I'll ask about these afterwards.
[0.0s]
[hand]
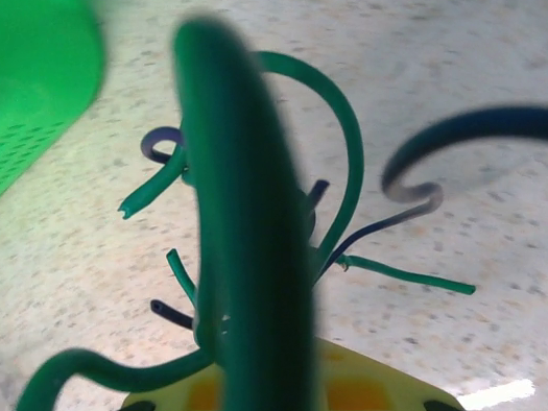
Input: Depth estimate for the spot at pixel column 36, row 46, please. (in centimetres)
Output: 17.5
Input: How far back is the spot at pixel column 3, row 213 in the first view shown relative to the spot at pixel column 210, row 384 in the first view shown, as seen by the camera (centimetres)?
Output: 19.3
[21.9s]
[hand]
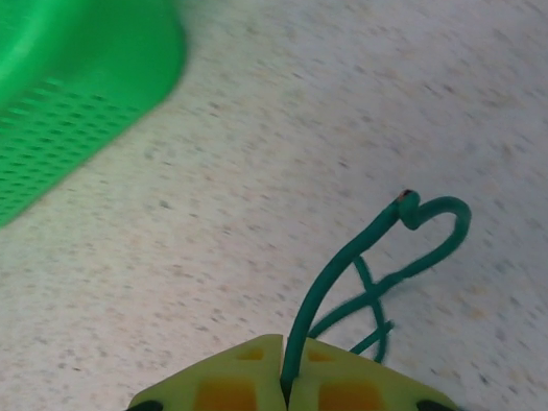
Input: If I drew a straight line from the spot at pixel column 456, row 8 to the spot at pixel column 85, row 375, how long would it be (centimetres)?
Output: 25.7
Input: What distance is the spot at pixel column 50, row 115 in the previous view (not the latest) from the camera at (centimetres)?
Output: 19.8
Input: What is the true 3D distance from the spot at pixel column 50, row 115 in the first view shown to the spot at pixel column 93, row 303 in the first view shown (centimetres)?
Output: 10.6
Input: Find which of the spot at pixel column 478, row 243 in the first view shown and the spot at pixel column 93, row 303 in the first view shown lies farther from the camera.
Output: spot at pixel column 93, row 303 in the first view shown
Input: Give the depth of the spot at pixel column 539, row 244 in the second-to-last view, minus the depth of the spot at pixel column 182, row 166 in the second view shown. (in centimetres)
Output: -7.6
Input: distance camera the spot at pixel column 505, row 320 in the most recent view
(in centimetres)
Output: 14.4
